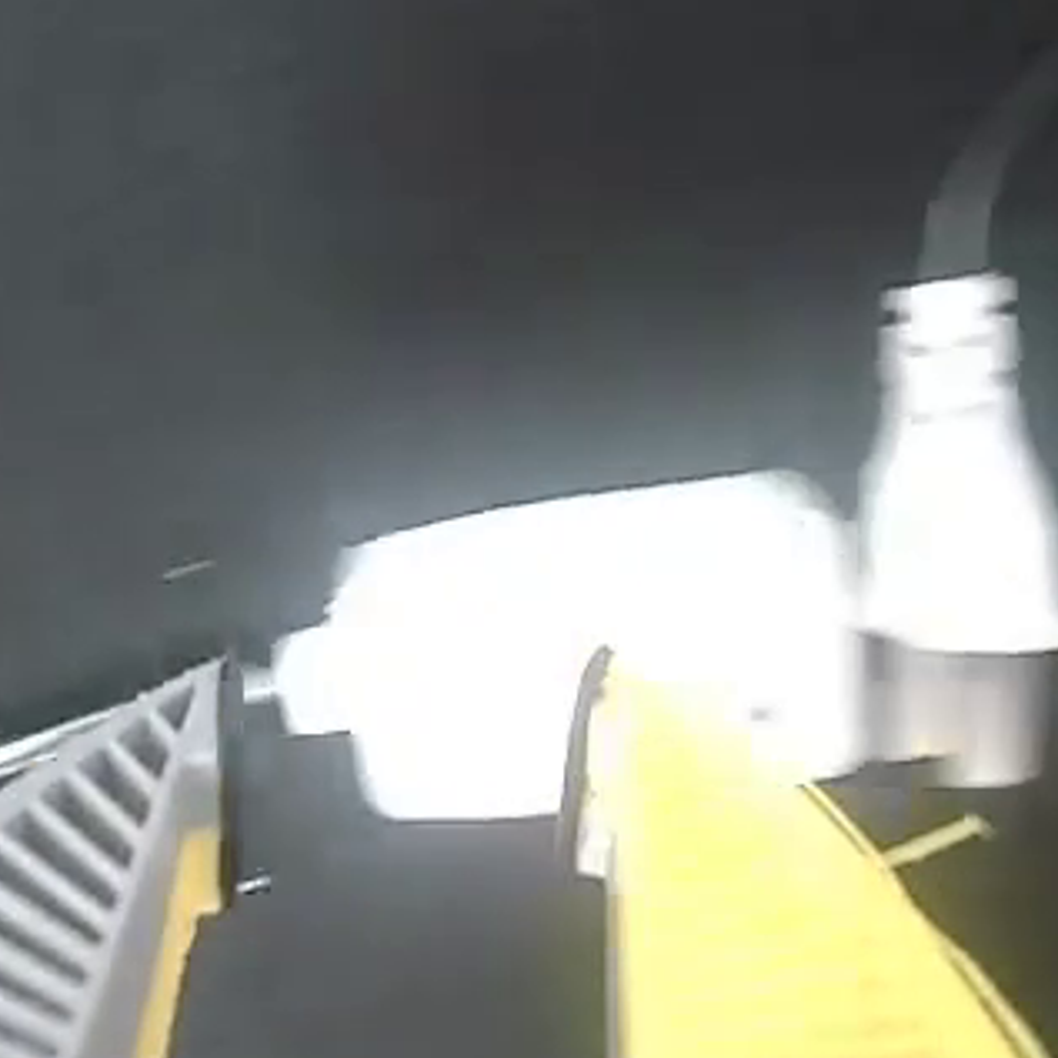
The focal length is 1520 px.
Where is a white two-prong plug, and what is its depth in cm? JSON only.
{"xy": [962, 552], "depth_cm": 16.7}
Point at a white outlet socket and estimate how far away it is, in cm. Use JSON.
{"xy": [529, 639], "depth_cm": 15.6}
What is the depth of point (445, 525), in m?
0.17
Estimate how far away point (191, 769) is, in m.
0.11
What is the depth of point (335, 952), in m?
0.18
